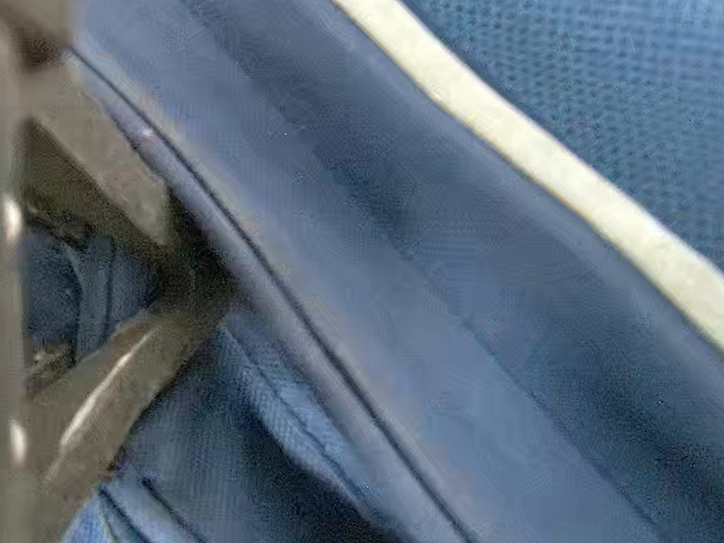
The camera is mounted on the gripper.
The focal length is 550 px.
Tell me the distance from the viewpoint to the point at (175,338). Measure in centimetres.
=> 8.8 cm
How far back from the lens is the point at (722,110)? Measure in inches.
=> 3.7 in
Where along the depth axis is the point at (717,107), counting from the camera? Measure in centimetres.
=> 9.5 cm
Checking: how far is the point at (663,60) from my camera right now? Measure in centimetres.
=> 9.6 cm
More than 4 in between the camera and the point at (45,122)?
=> no
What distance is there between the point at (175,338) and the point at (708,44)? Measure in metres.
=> 0.084 m
